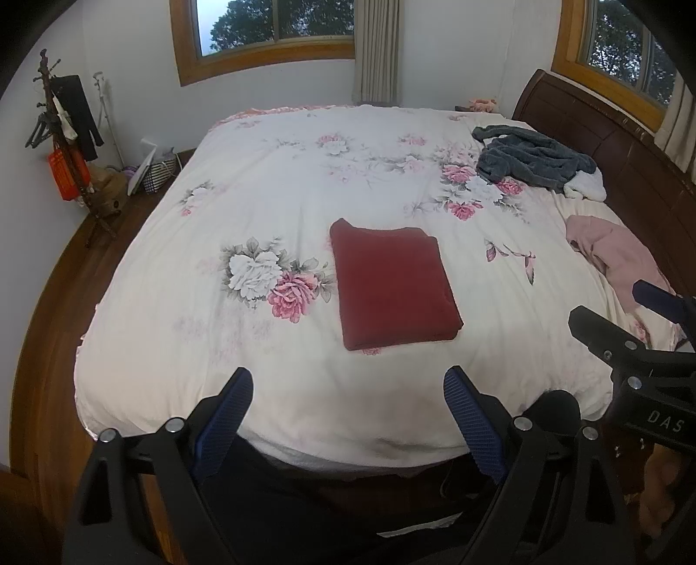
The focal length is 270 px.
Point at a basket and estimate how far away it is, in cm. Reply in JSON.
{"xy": [159, 174], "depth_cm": 164.8}
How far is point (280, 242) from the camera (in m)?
0.636
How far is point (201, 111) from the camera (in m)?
1.557
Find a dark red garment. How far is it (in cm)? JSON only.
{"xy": [394, 283], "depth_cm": 53.6}
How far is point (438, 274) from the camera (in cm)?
54.5
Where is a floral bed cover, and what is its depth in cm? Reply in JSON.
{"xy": [305, 183], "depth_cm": 83.0}
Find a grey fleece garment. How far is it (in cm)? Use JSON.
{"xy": [531, 159], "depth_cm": 80.5}
